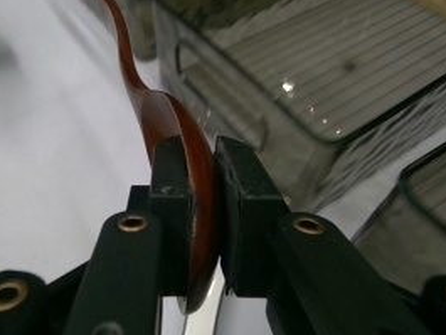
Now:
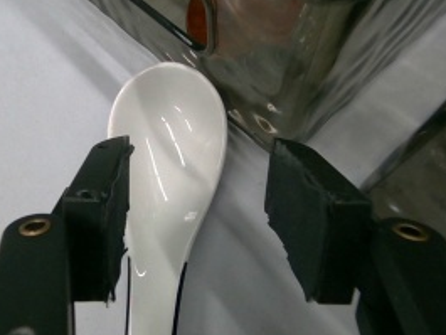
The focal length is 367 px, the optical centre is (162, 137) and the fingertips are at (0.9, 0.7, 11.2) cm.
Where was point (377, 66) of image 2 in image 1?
[360, 177]
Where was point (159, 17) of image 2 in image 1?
[230, 125]
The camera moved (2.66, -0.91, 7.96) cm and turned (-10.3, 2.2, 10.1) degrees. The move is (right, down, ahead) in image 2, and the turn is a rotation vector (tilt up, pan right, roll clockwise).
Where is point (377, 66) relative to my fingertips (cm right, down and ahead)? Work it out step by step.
In image 1: (360, 177)
Lens distortion: small
Without the rotation = (360, 177) rotated by (10.3, -2.2, -10.1) degrees = (341, 77)
Disparity in x = 341 - 377 = -36 px
Pixels from centre = 341 - 162 = 179 px
Depth = (focal length · move right - pixels from centre · move ahead) / disparity = (367 · 2.66 - 179 · 7.96) / (-36) = (976.22 - 1424.84) / (-36) = -448.62 / (-36) = 12.5 cm
Right of the camera = (x - centre x) · depth / focal length = (377 - 162) · 12.5 / 367 = 7.3 cm
Down from the camera = (y - centre y) · depth / focal length = (66 - 137) · 12.5 / 367 = -2.4 cm
From the fingertips = (right, down, depth) - fingertips = (7.3, -2.4, 12.5) - (0.9, 0.7, 11.2) = (6.4, -3.1, 1.3) cm
Between the fingers? no
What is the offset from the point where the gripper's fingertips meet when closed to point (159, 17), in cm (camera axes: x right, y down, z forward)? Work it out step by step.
In image 1: (230, 125)
Lens distortion: small
Without the rotation = (230, 125) rotated by (10.3, -2.2, -10.1) degrees = (208, 48)
Disparity in x = 208 - 159 = 49 px
Pixels from centre = 208 - 162 = 46 px
Depth = (focal length · move right - pixels from centre · move ahead) / disparity = (367 · 2.66 - 46 · 7.96) / 49 = (976.22 - 366.16) / 49 = 610.06 / 49 = 12.5 cm
Right of the camera = (x - centre x) · depth / focal length = (159 - 162) · 12.5 / 367 = -0.1 cm
Down from the camera = (y - centre y) · depth / focal length = (17 - 137) · 12.5 / 367 = -4.1 cm
From the fingertips = (right, down, depth) - fingertips = (-0.1, -4.1, 12.5) - (0.9, 0.7, 11.2) = (-1.0, -4.8, 1.3) cm
Between the fingers? no
